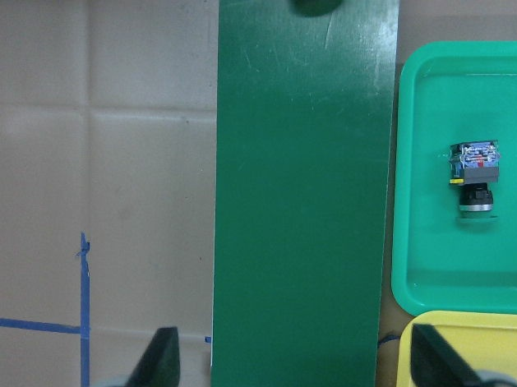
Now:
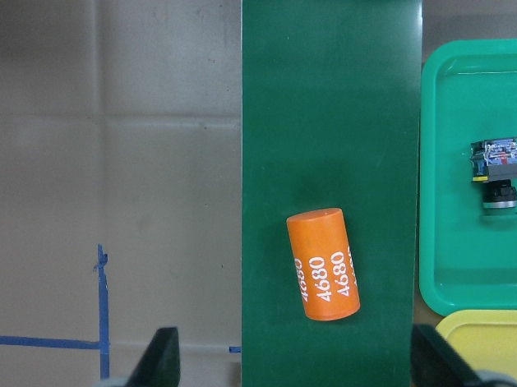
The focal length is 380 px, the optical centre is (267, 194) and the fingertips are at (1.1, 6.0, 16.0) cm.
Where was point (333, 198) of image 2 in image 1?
[304, 198]
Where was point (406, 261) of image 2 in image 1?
[374, 261]
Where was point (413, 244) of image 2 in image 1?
[381, 245]
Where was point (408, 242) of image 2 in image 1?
[377, 243]
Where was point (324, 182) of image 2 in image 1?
[296, 182]
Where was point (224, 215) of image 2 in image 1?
[204, 210]
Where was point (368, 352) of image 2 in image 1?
[335, 348]
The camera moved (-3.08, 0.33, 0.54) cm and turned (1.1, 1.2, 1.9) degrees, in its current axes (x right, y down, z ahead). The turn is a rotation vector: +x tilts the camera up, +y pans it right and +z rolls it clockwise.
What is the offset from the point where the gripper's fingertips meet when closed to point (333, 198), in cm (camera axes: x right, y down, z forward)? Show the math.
In image 1: (304, 198)
Lens distortion: small
Without the rotation = (304, 198) rotated by (-1.1, -1.2, -1.9) degrees = (296, 204)
Shift in x = 296 − 333 = -37 px
Pixels from centre = 296 − 267 = 29 px
Depth = (focal length × move right − pixels from centre × move ahead) ÷ shift = (380 × (-3.08) − 29 × 0.54) ÷ (-37) = (-1170.4 − 15.66) ÷ (-37) = -1186.06 ÷ (-37) = 32.1 cm
Right of the camera = (x − centre x) × depth ÷ focal length = (333 − 267) × 32.1 ÷ 380 = 5.6 cm
Down from the camera = (y − centre y) × depth ÷ focal length = (198 − 194) × 32.1 ÷ 380 = 0.3 cm
From the fingertips = (right, down, depth) − fingertips = (5.6, 0.3, 32.1) − (1.1, 6.0, 16.0) = (4.5, -5.7, 16.1) cm
Between the fingers? no
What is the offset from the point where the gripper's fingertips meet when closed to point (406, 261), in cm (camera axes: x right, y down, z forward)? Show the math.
In image 1: (374, 261)
Lens distortion: small
Without the rotation = (374, 261) rotated by (-1.1, -1.2, -1.9) degrees = (368, 265)
Shift in x = 368 − 406 = -38 px
Pixels from centre = 368 − 267 = 101 px
Depth = (focal length × move right − pixels from centre × move ahead) ÷ shift = (380 × (-3.08) − 101 × 0.54) ÷ (-38) = (-1170.4 − 54.54) ÷ (-38) = -1224.94 ÷ (-38) = 32.2 cm
Right of the camera = (x − centre x) × depth ÷ focal length = (406 − 267) × 32.2 ÷ 380 = 11.8 cm
Down from the camera = (y − centre y) × depth ÷ focal length = (261 − 194) × 32.2 ÷ 380 = 5.7 cm
From the fingertips = (right, down, depth) − fingertips = (11.8, 5.7, 32.2) − (1.1, 6.0, 16.0) = (10.7, -0.3, 16.2) cm
Between the fingers? no
